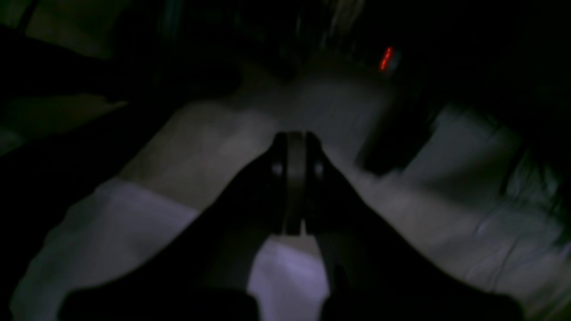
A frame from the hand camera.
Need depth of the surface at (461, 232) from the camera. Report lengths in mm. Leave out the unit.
406
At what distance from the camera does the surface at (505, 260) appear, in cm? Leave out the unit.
41.3
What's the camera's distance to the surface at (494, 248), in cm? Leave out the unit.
40.9
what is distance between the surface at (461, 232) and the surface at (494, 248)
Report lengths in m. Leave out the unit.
0.067
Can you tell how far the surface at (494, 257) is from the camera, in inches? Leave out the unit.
16.3
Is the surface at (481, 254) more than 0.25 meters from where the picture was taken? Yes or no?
yes
